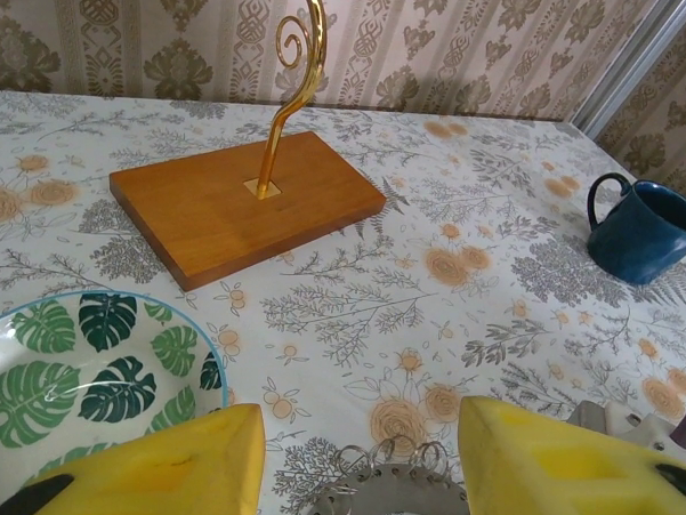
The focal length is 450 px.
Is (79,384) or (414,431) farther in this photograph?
(414,431)

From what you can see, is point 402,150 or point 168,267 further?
point 402,150

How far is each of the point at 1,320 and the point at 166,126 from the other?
280mm

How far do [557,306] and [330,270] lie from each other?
0.23 metres

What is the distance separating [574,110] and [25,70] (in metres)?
0.81

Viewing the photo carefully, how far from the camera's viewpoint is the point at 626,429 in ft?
0.61

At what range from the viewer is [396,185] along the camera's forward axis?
48.6 cm

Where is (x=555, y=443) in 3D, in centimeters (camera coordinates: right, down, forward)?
(3.4, 3.0, 7.0)

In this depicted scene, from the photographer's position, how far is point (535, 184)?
586mm

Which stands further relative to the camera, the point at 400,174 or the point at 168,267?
the point at 400,174

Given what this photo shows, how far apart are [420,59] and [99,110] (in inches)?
15.27

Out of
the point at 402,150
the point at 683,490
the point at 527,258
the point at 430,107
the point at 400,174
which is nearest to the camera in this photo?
the point at 683,490

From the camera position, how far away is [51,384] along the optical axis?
0.775ft

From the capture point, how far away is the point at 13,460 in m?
0.21

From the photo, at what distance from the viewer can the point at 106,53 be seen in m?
0.43

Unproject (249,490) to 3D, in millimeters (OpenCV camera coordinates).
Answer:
(-17, 43, 83)

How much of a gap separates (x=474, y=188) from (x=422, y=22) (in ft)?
0.71

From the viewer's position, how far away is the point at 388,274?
38.9cm

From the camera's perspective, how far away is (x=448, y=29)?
1.847 feet

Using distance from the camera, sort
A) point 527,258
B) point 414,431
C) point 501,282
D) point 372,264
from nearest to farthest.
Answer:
point 414,431, point 372,264, point 501,282, point 527,258

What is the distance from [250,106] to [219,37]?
77mm

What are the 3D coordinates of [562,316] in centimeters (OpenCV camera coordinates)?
(20.9, 5.7, 41.7)

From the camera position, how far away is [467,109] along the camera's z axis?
68.4 cm
